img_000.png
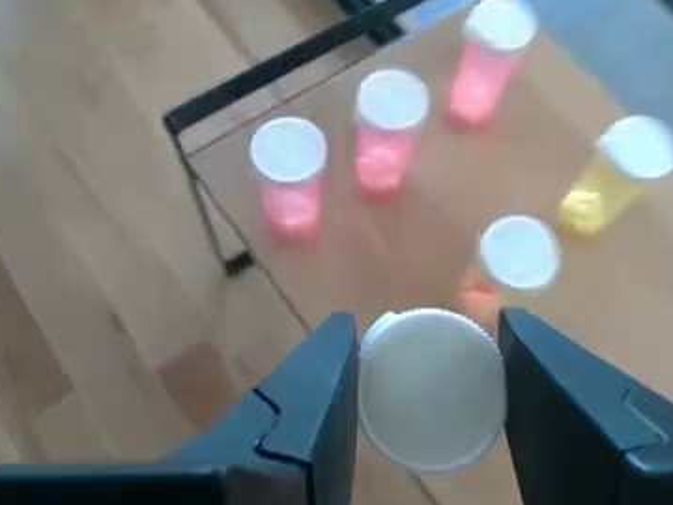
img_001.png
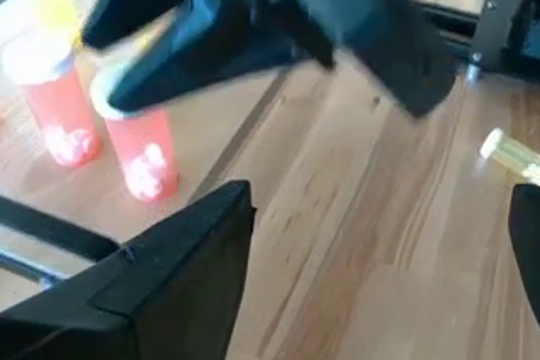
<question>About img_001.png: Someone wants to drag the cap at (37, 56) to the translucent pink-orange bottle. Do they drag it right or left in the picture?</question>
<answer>right</answer>
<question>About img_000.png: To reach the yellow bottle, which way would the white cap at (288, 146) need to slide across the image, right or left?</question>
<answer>right</answer>
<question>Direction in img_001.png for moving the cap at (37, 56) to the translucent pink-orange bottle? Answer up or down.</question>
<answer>down</answer>
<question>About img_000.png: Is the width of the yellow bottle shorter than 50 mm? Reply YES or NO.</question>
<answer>YES</answer>
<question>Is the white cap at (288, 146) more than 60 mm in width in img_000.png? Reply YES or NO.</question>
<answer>NO</answer>
